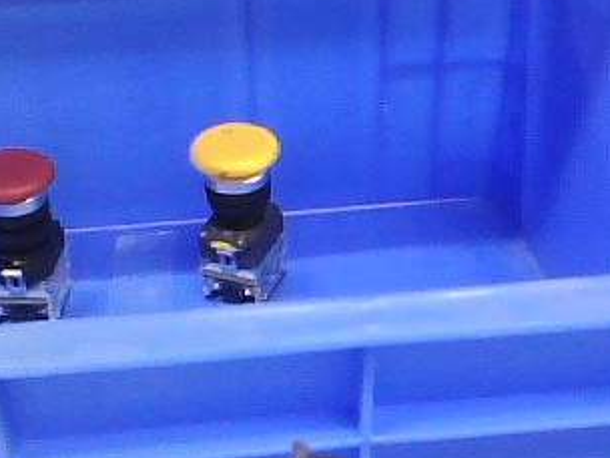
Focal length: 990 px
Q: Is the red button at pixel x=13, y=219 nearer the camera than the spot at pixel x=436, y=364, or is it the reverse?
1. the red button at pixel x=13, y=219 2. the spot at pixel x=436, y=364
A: 2
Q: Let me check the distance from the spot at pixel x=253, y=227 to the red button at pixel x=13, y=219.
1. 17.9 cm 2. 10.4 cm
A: 2
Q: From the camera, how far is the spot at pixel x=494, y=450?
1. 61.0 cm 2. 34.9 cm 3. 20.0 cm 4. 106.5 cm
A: 3
